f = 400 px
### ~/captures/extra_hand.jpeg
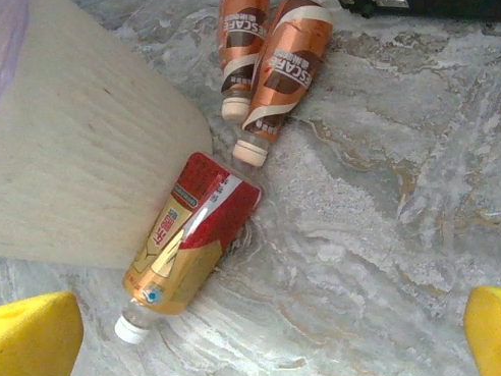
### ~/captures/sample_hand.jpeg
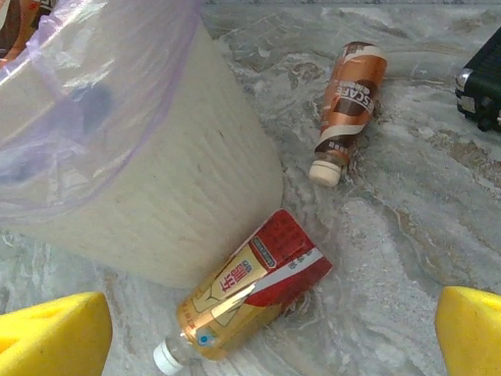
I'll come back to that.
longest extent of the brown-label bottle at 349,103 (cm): 17
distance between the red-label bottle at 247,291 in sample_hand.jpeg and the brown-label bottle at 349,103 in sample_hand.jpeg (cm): 22
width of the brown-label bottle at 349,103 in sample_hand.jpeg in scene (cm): 5
